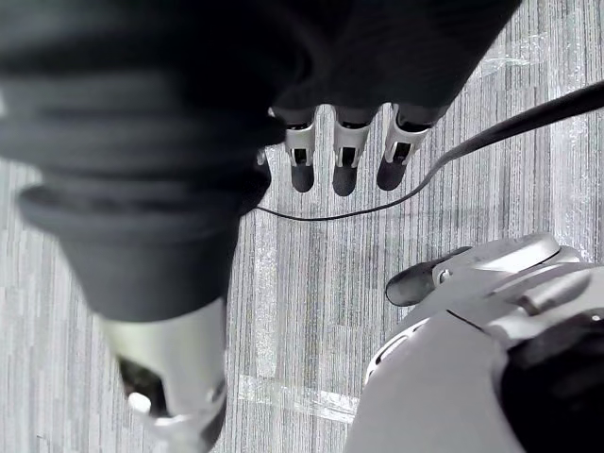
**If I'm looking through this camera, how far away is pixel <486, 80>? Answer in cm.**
52.3 cm

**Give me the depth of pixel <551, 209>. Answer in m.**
0.496 m

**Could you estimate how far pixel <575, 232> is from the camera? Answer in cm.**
48.3 cm

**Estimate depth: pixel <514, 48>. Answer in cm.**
51.6 cm

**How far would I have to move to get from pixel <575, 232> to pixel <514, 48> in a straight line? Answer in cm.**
34.9 cm

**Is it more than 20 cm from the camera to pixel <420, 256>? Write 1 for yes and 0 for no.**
1

